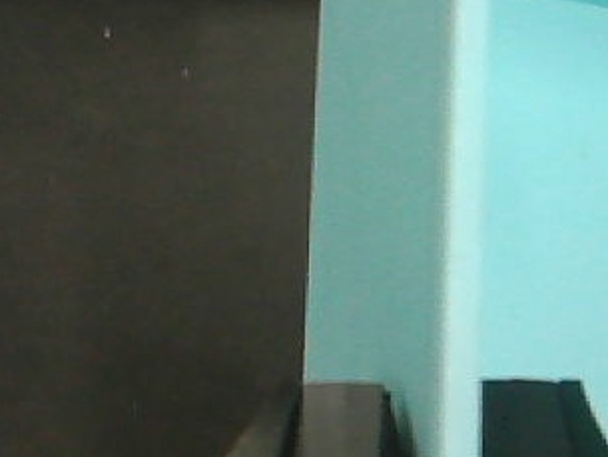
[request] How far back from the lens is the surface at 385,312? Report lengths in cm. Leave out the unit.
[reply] 12.8
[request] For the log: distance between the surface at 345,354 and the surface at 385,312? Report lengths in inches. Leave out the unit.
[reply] 1.1
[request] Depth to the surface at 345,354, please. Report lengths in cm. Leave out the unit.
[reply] 15.5
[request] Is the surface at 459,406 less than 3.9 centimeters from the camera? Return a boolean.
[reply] false
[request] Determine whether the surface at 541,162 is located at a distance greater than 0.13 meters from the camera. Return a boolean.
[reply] true
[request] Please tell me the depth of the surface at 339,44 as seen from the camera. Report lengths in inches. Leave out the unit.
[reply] 7.8
